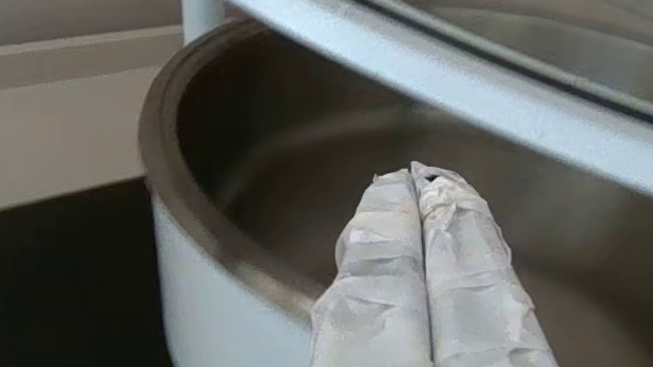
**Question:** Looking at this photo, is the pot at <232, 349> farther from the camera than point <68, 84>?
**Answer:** No.

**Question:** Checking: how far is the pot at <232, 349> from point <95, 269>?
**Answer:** 0.166 metres.

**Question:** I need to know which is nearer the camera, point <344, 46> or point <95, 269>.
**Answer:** Point <344, 46>.

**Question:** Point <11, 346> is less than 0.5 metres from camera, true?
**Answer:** Yes.

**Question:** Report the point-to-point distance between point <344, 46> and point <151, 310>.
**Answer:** 0.211 metres.

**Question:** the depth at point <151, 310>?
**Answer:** 0.334 metres.

